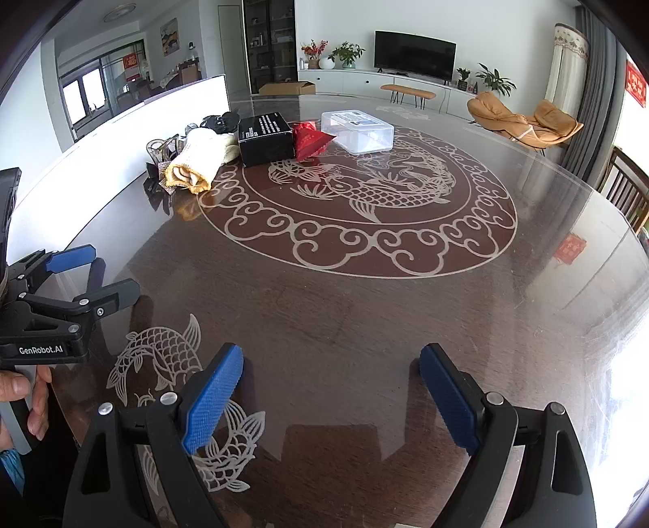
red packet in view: yes
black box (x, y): [265, 138]
